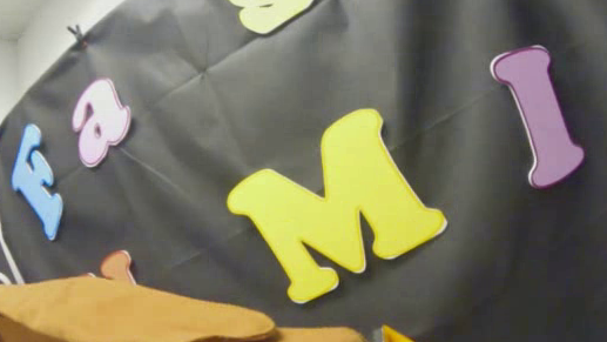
Tell me the distance between the camera and the point at x=500, y=287.
A) 307 millimeters B) 578 millimeters
B
Could you work out the distance between the point at x=388, y=13 and the point at x=500, y=287?
A) 643 millimeters B) 296 millimeters
A
Tell me how far into the scene the point at x=101, y=105 sits, measured from the camera.
A) 886 millimeters B) 593 millimeters C) 1325 millimeters D) 1981 millimeters
A
Estimate how far from the lens the point at x=296, y=34 is.
A) 768 millimeters B) 458 millimeters C) 273 millimeters D) 163 millimeters
A
What depth would a depth sensor at the camera report for the point at x=388, y=13?
A) 338 millimeters B) 695 millimeters C) 1428 millimeters
B
